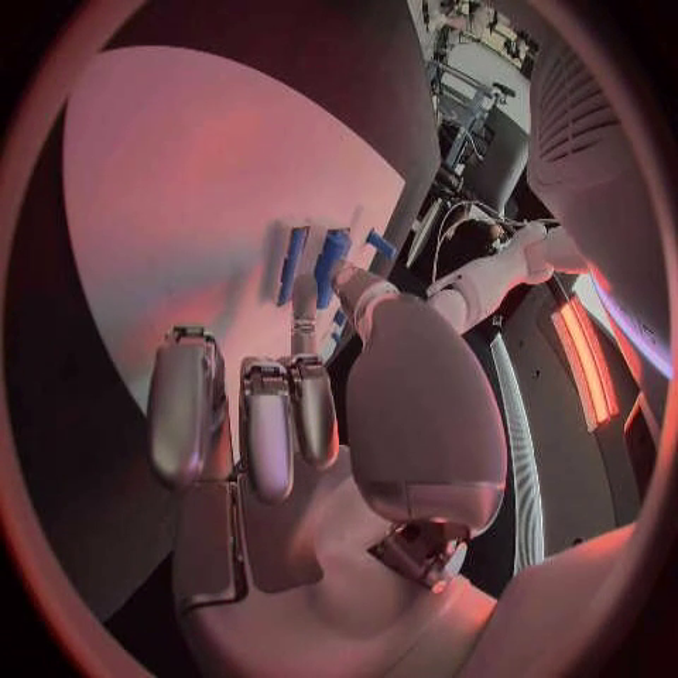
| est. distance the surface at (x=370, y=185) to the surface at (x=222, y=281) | 173 millimeters |
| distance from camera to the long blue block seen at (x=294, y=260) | 128 millimeters |
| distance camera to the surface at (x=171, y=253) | 65 millimeters |
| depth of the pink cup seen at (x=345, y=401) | no pink cup in view |
